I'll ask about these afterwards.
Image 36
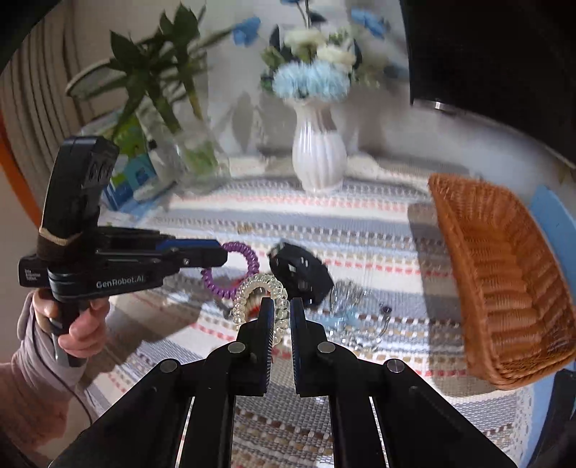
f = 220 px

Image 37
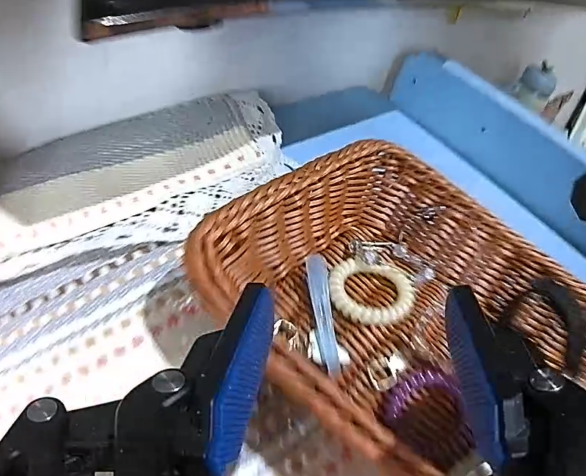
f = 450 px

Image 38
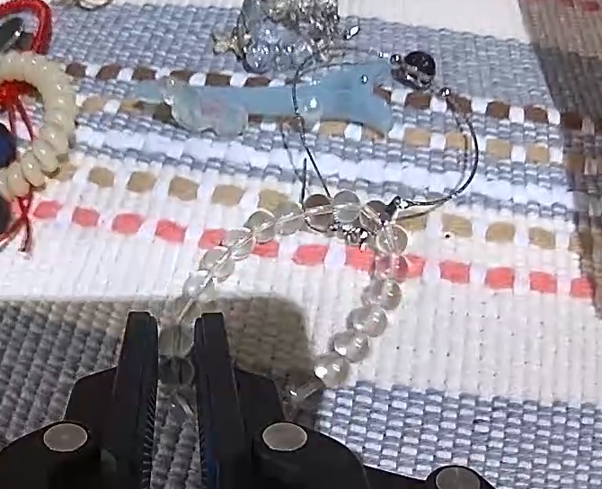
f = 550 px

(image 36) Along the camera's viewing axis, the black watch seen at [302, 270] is 20.0 cm out.
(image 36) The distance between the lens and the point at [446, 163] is 34.7 cm.
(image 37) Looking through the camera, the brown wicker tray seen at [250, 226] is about 25.2 cm away.
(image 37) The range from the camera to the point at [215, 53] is 33.9 cm.
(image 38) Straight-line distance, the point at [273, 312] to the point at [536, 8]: 15.6 cm.
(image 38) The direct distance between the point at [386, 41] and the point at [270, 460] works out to 14.5 cm.
